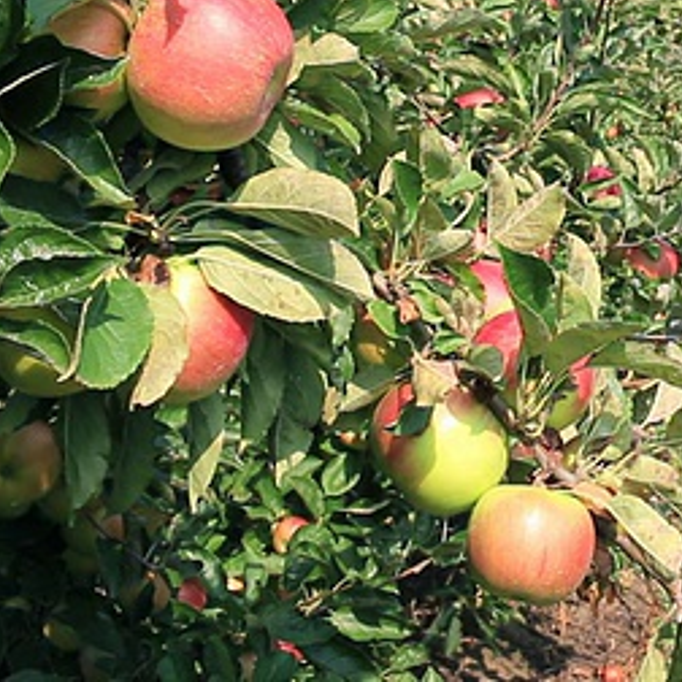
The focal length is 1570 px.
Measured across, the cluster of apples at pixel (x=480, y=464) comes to 0.107m.
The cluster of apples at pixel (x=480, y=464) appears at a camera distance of 0.847m.
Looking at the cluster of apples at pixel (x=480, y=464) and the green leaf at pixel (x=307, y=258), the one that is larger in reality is the cluster of apples.
